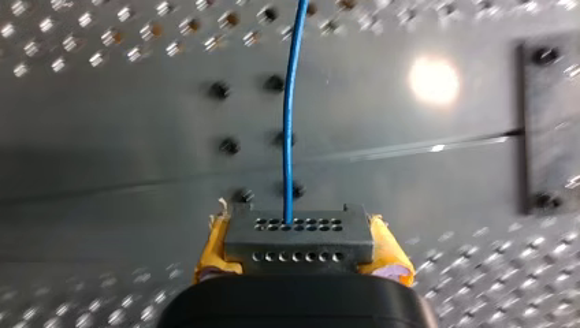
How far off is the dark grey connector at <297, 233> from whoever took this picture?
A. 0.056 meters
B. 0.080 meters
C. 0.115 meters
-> C. 0.115 meters
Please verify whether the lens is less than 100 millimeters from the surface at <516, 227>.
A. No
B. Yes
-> A. No
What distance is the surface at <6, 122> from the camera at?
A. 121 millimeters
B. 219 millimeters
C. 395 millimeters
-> B. 219 millimeters
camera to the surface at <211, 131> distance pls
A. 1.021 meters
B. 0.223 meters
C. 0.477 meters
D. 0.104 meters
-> B. 0.223 meters
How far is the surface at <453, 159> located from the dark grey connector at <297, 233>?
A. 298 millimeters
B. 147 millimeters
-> B. 147 millimeters
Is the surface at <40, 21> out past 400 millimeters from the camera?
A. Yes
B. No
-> B. No
